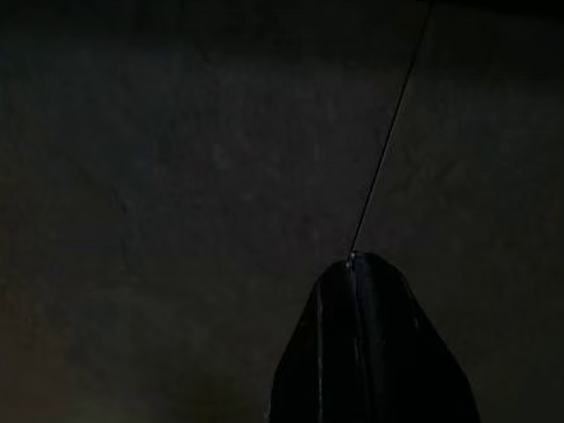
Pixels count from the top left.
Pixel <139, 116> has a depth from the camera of 312 mm.
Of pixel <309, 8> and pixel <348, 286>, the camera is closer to pixel <348, 286>.
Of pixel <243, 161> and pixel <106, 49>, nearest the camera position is pixel <106, 49>.
